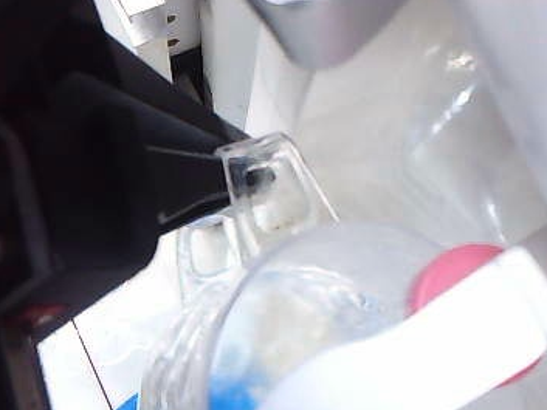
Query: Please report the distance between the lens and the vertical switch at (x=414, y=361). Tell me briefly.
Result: The depth of the vertical switch at (x=414, y=361) is 0.094 m.
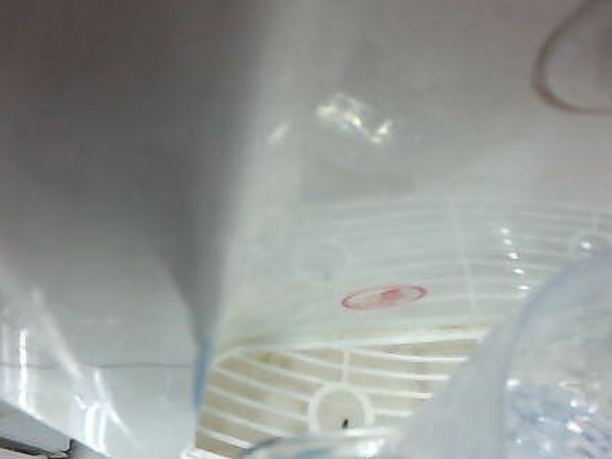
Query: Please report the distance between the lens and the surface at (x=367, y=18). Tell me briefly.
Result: The depth of the surface at (x=367, y=18) is 0.063 m.
